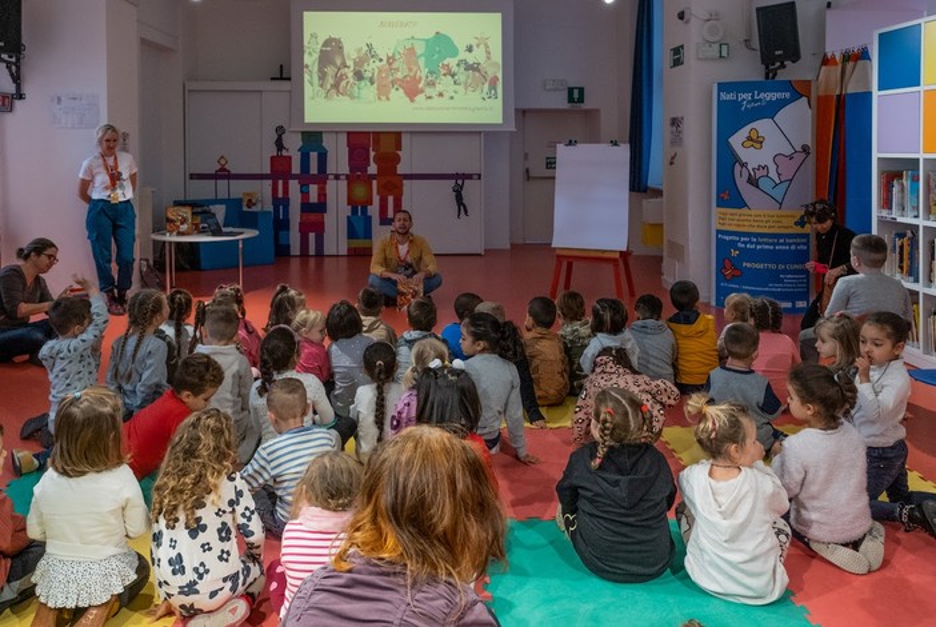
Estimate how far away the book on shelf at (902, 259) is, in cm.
689.1
